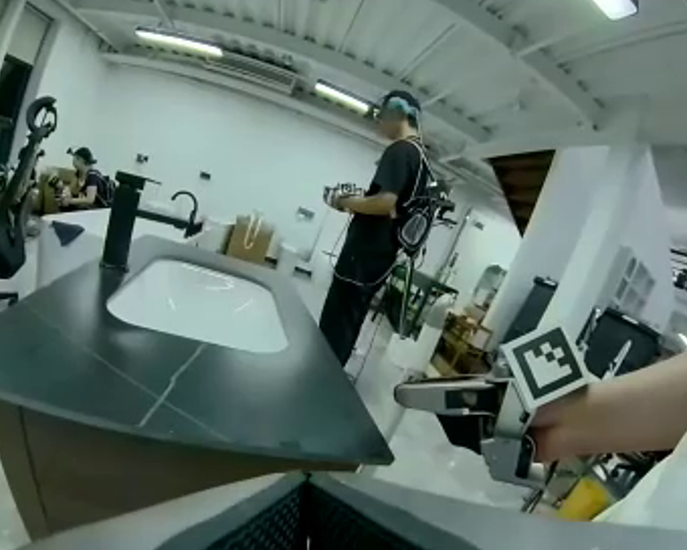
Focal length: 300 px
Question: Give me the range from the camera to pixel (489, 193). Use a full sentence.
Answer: Measured from the camera, pixel (489, 193) is 15.6 ft away.

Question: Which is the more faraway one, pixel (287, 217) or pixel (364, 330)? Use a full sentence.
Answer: Of pixel (287, 217) and pixel (364, 330), the one farther from the camera is pixel (287, 217).

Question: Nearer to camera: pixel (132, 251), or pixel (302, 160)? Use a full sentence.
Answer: The nearer to the camera, of pixel (132, 251) and pixel (302, 160), is pixel (132, 251).

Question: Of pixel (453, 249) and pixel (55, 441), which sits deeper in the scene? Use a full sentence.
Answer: Of pixel (453, 249) and pixel (55, 441), the more remote from the camera is pixel (453, 249).

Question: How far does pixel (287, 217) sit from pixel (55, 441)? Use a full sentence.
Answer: Going straight from pixel (55, 441) to pixel (287, 217) covers 15.7 ft.

